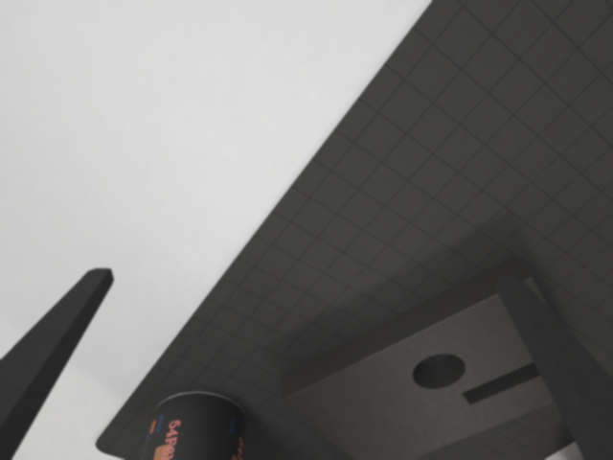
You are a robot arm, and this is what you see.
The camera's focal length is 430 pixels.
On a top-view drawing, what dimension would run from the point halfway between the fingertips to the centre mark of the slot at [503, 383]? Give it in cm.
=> about 15.4 centimeters
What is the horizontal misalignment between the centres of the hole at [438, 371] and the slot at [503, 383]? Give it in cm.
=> about 3.7 centimeters
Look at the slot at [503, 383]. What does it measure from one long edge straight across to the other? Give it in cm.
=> about 1.3 centimeters
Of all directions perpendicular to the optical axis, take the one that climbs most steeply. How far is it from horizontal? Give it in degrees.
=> about 33°
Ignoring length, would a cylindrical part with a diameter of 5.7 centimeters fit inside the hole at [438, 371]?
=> no
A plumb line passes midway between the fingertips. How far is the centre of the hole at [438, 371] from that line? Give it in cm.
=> about 12.3 centimeters
